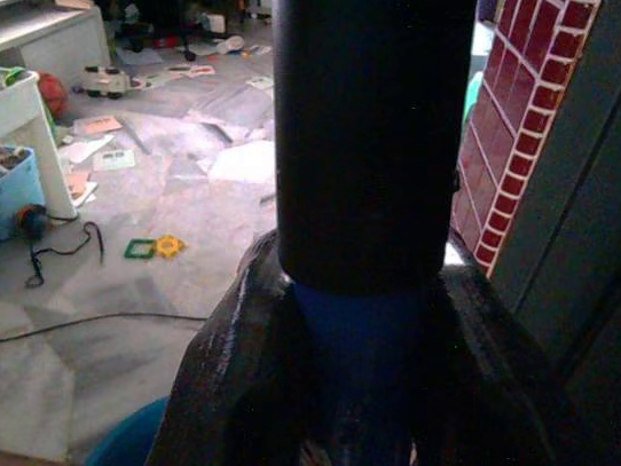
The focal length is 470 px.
Of the two, the blue handle at (358,355) and pixel (195,235), which is closest to the camera?
1) the blue handle at (358,355)
2) pixel (195,235)

1) the blue handle at (358,355)

Of the two, pixel (178,195) and pixel (99,249), which is closest to the camera?
1) pixel (178,195)
2) pixel (99,249)

2) pixel (99,249)

Of the two, pixel (29,120) and pixel (114,132), which is closest to the camera?
1) pixel (114,132)
2) pixel (29,120)

2) pixel (29,120)

Of the two, pixel (551,276) and pixel (70,274), which is closest to the camera?
1) pixel (551,276)
2) pixel (70,274)

1) pixel (551,276)

